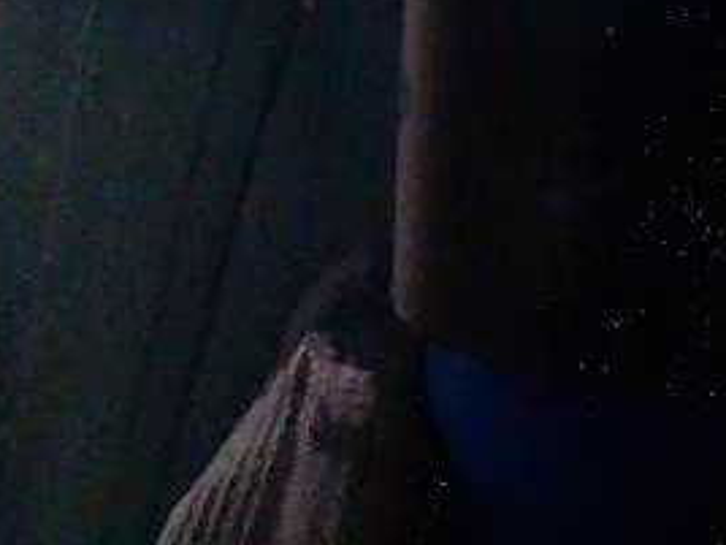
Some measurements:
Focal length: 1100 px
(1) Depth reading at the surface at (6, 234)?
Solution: Depth: 44.7 cm.
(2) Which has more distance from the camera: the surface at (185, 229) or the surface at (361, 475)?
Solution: the surface at (185, 229)
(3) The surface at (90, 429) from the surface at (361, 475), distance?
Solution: ~44.3 cm
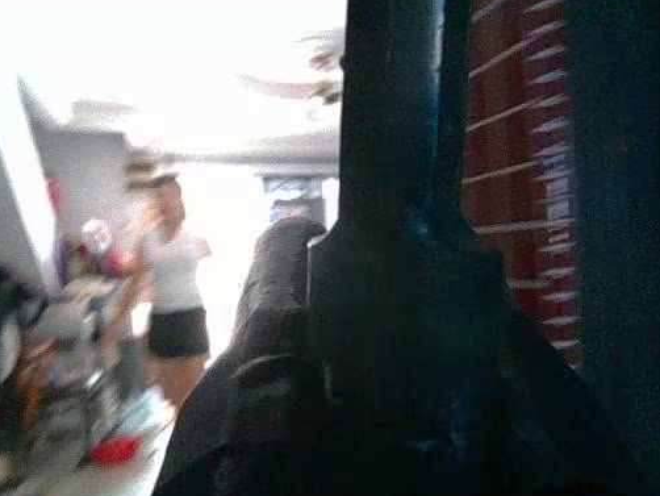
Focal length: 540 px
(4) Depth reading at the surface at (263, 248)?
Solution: Depth: 9.7 cm.
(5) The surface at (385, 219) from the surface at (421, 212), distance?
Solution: ~0.4 cm
